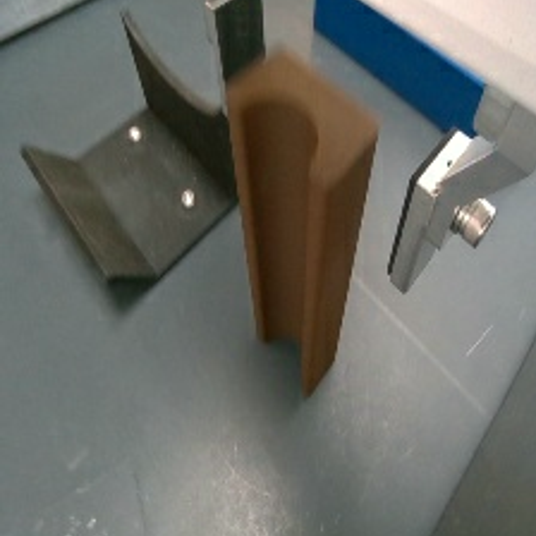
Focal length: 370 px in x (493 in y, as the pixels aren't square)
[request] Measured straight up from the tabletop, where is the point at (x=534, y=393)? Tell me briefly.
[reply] Its height is 0.8 in.
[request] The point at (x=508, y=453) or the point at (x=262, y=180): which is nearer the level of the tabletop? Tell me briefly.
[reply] It's the point at (x=508, y=453).
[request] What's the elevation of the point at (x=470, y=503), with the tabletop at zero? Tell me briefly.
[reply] Its height is 0.6 in.
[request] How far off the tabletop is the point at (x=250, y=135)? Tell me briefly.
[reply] Its height is 5.4 in.
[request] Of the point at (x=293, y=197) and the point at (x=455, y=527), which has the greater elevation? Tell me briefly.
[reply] It's the point at (x=293, y=197).
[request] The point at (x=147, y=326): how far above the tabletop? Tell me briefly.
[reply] Its height is 0.0 in.
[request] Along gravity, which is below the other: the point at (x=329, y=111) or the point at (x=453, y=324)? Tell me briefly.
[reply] It's the point at (x=453, y=324).
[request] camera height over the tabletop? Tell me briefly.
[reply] It's 9.2 in up.
